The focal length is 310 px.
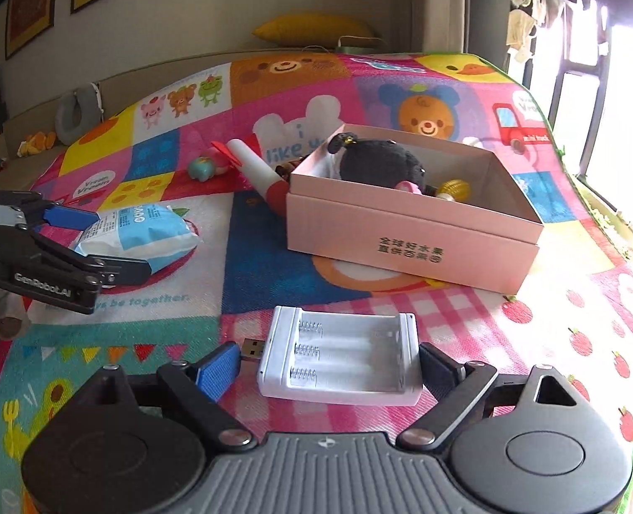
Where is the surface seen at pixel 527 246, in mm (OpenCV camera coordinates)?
(159, -10, 197)

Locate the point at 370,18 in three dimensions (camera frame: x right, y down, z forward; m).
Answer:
(0.208, -0.965, 0.971)

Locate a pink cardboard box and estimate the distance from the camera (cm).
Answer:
[410,237], 22.1 cm

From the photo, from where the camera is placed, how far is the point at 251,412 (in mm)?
148

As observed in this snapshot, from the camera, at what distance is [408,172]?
0.291 m

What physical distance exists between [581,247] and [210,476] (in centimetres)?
46.6

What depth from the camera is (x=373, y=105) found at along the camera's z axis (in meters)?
0.420

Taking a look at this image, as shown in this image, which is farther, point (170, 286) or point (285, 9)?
point (285, 9)

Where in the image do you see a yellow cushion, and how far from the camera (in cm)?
(314, 28), 84.3 cm

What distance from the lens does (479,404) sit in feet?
0.217

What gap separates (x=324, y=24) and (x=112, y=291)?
1.034 meters

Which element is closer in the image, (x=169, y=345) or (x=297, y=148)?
(x=169, y=345)

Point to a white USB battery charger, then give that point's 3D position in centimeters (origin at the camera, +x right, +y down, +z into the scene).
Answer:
(343, 358), at (1.1, 4.1, 12.3)

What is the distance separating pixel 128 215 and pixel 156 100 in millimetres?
396

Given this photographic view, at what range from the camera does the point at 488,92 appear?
16.33 inches

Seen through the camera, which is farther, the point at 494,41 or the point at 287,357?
the point at 494,41

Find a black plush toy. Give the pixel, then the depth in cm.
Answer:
[380, 161], 29.2 cm

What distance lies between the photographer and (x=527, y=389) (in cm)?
6.5

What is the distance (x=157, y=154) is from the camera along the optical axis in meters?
0.451

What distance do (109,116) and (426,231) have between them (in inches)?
59.24

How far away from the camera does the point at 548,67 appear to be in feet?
6.689
